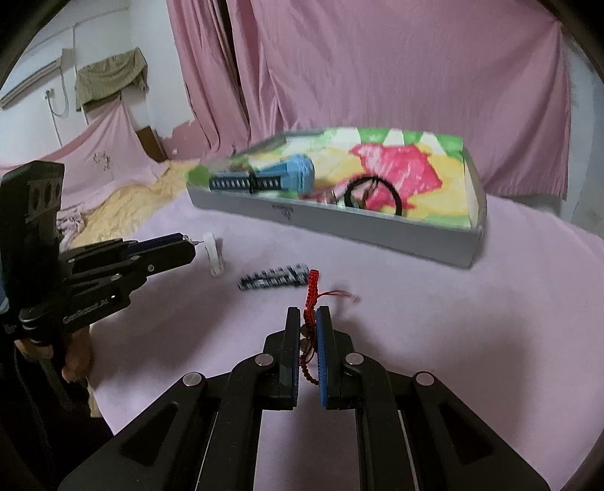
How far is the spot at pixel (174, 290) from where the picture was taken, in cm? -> 18.6 cm
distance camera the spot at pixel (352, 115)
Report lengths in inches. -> 32.8 in
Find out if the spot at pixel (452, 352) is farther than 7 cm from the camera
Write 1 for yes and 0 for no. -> 1
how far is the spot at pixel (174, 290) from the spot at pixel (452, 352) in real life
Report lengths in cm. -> 22.1 cm
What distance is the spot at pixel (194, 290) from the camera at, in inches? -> 7.2 in
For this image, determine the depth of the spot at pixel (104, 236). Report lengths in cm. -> 101.9 cm
